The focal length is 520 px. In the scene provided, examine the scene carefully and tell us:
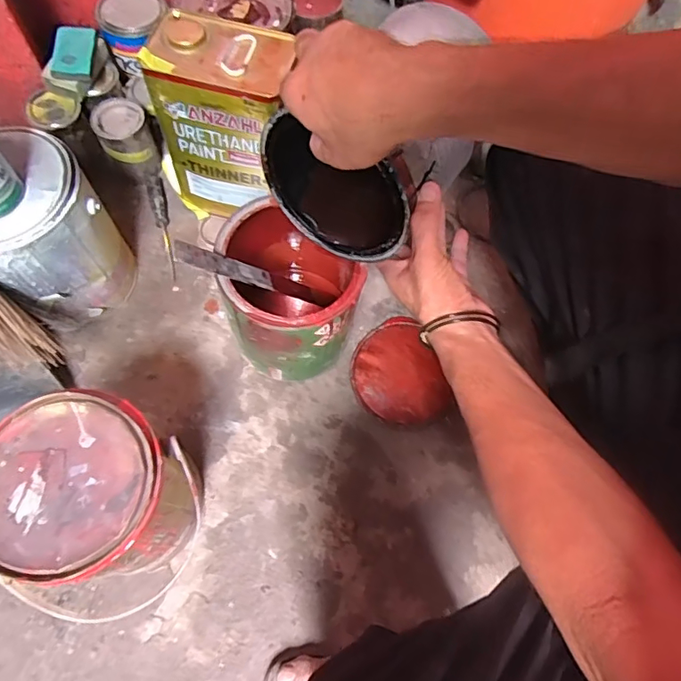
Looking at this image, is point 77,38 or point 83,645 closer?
point 83,645

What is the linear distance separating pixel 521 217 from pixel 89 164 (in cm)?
62.4

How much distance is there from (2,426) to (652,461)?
501 mm

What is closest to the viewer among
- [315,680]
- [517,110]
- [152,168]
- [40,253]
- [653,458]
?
[315,680]

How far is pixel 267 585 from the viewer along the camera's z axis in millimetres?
602

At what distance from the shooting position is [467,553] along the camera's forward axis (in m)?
0.629

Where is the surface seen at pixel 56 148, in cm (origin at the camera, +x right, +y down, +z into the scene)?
(-30.3, -20.5, 55.3)

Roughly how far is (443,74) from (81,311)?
0.548m

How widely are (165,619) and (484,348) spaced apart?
46.8 centimetres

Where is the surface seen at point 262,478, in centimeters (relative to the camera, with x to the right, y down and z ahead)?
(-9.8, 17.4, 65.2)

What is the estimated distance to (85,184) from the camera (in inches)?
22.95

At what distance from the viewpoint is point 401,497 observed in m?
0.651

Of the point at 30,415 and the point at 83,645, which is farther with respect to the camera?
the point at 83,645

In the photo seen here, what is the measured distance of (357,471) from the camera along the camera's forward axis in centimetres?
66.2

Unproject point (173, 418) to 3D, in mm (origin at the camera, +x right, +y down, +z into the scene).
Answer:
(-219, 102, 678)

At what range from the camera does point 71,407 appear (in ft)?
1.486

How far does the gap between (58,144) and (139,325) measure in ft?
0.793

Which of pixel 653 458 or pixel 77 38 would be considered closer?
pixel 653 458

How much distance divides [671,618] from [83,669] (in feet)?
1.905

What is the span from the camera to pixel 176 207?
0.773 m

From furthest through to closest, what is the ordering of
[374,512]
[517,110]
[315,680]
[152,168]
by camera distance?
1. [152,168]
2. [374,512]
3. [517,110]
4. [315,680]

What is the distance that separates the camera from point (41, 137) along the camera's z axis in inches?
21.85

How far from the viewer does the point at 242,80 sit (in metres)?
0.562
